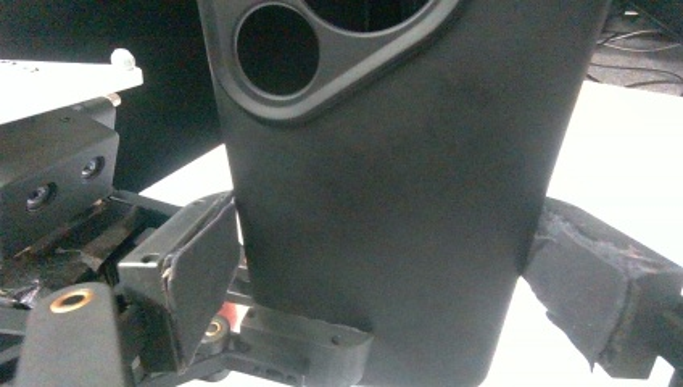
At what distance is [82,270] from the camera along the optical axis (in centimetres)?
11.5

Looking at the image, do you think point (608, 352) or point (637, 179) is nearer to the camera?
point (608, 352)

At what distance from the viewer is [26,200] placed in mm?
101

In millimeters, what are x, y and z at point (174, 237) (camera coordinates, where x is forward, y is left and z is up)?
(68, 32, -9)

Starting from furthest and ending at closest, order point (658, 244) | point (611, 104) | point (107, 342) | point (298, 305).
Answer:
point (611, 104) → point (658, 244) → point (298, 305) → point (107, 342)

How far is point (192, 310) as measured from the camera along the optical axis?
0.070 meters

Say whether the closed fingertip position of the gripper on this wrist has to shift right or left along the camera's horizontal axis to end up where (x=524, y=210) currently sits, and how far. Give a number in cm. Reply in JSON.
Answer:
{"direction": "right", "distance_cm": 3.1}

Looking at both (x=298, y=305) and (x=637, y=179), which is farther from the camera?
(x=637, y=179)

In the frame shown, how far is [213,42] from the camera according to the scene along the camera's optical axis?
2.90 inches

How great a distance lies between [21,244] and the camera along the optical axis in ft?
0.357

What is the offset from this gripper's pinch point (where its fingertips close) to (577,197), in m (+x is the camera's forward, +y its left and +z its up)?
(0.166, -0.181, 0.003)

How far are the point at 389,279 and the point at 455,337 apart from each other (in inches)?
0.89

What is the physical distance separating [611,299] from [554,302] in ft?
0.050

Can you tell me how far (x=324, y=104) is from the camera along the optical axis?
0.236 ft

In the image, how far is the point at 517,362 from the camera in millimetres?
205

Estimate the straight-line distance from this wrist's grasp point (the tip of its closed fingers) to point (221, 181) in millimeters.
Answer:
341

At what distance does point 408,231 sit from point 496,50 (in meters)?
0.041

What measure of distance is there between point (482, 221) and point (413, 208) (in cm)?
1.5

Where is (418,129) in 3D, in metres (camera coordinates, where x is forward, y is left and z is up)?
(0.071, -0.016, 0.013)

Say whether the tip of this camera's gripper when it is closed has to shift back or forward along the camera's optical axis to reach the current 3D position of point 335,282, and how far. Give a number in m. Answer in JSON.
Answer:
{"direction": "back", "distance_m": 0.025}

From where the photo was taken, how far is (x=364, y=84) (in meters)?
0.069

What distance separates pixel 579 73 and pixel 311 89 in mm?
51

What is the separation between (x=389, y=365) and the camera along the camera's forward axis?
0.092 meters

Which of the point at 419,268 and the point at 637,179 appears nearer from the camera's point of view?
the point at 419,268

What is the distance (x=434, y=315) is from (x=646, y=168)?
11.98 inches

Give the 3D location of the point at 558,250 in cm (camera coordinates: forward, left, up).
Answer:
(7.4, -4.6, -1.2)

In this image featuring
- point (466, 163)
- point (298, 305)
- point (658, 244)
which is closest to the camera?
point (466, 163)
